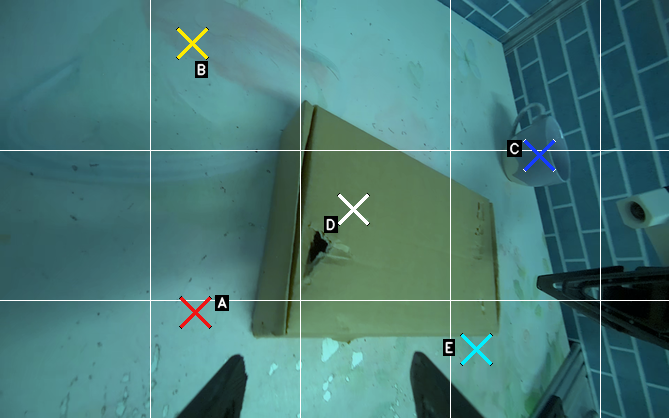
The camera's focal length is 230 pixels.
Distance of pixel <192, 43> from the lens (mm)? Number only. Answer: 194
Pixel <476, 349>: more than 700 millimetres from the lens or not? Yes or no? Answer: no
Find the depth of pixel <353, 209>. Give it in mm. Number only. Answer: 184
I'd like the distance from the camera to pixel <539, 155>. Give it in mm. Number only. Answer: 416
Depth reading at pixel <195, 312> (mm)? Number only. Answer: 169
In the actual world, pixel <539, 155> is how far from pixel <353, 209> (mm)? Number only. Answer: 441
